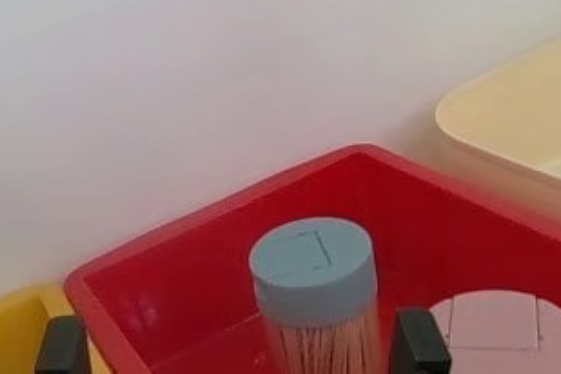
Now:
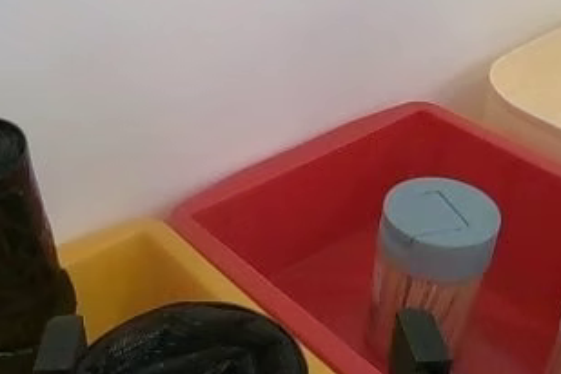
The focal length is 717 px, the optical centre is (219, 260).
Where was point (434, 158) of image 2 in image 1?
[377, 202]
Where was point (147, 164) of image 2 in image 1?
[33, 232]
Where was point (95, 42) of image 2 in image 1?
out of view
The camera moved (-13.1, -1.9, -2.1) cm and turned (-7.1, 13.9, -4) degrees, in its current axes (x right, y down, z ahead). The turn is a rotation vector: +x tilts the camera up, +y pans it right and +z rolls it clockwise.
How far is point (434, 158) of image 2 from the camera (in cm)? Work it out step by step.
Same point in image 1: (377, 202)
Lens distortion: small
Corrected for the turn = (377, 202) rotated by (7.1, -13.9, 4) degrees = (208, 118)
Disparity in x = 208 - 434 = -226 px
Pixels from centre = 208 - 219 = -11 px
Depth = (focal length * move right - pixels from centre * move ahead) / disparity = (717 * (-13.1) - (-11) * (-2.1)) / (-226) = (-9392.7 - 23.1) / (-226) = -9415.8 / (-226) = 41.7 cm
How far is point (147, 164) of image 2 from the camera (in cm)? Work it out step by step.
Same point in image 1: (33, 232)
Lens distortion: small
Corrected for the turn = (33, 232) rotated by (7.1, -13.9, 4) degrees = (-168, 113)
Disparity in x = -168 - 147 = -315 px
Pixels from centre = -168 - 219 = -387 px
Depth = (focal length * move right - pixels from centre * move ahead) / disparity = (717 * (-13.1) - (-387) * (-2.1)) / (-315) = (-9392.7 - 812.7) / (-315) = -10205.4 / (-315) = 32.4 cm
